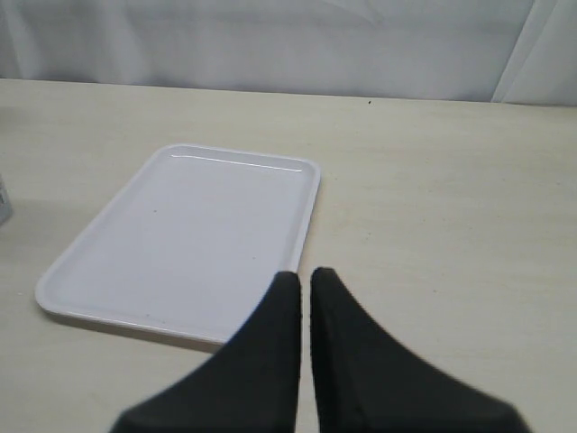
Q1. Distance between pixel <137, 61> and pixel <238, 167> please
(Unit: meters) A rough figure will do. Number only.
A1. 0.31

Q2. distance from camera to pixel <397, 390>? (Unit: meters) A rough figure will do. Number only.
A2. 0.06

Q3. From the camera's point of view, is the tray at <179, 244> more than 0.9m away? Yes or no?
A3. no

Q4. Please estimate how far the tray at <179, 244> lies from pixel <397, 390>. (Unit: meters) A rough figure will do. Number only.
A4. 0.36

